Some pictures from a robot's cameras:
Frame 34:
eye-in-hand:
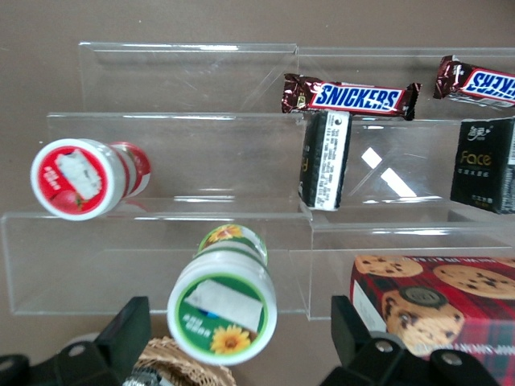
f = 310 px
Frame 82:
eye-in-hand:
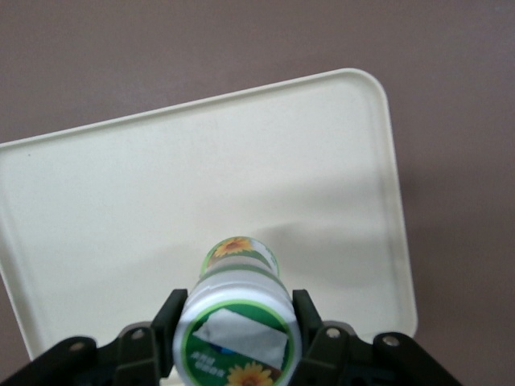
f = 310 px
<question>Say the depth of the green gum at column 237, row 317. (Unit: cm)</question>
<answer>12.5 cm</answer>
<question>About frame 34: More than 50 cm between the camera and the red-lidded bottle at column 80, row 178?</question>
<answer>No</answer>
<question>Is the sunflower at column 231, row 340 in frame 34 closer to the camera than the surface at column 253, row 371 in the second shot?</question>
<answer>No</answer>
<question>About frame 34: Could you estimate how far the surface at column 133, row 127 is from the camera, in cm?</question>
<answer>31.3 cm</answer>
